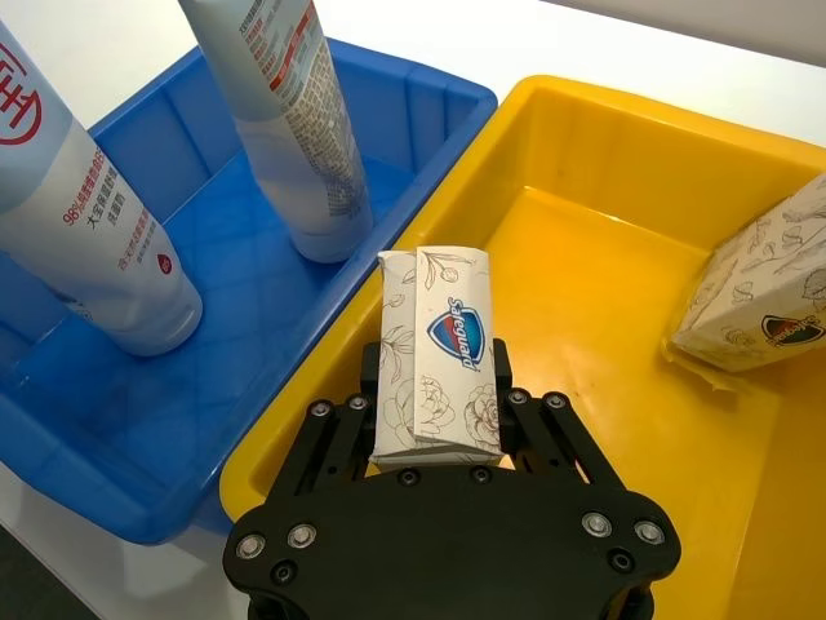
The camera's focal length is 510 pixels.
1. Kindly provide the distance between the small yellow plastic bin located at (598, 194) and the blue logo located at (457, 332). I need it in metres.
0.161 metres
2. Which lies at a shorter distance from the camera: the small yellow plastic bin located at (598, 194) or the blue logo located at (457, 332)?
The blue logo
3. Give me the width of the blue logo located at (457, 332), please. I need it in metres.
0.017 metres
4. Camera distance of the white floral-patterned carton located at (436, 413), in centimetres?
14.3 centimetres
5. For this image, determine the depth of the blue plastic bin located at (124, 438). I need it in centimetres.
24.1 centimetres
